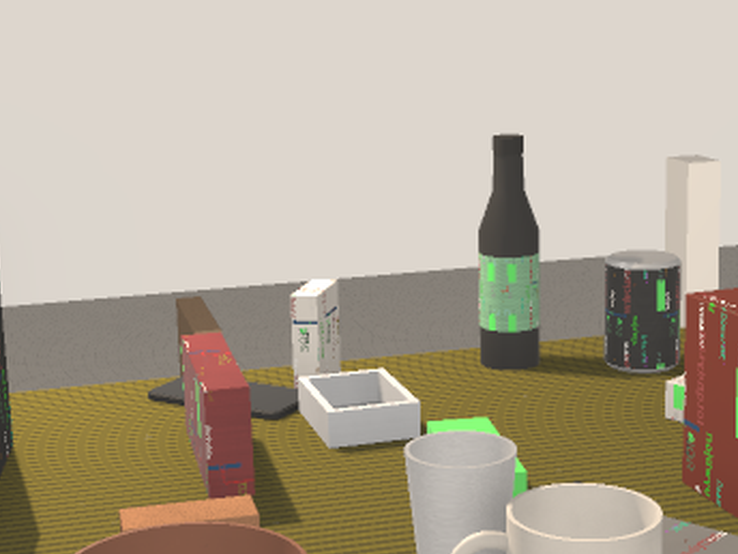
Depth-wise, how much farther is the bottle at (x=509, y=265) than the spot at (x=691, y=469) (m)?
Answer:
0.306 meters
Depth-wise, how much farther is the spot at (x=507, y=192) than the spot at (x=595, y=548) (m)?
Answer:
0.618 meters
Depth-wise, how much farther is the tray at (x=359, y=419) than the spot at (x=627, y=548) (m)?
Answer:
0.430 meters
Depth-wise, how much farther is the spot at (x=316, y=327) than the spot at (x=406, y=507) (m)?
Answer:
0.278 meters
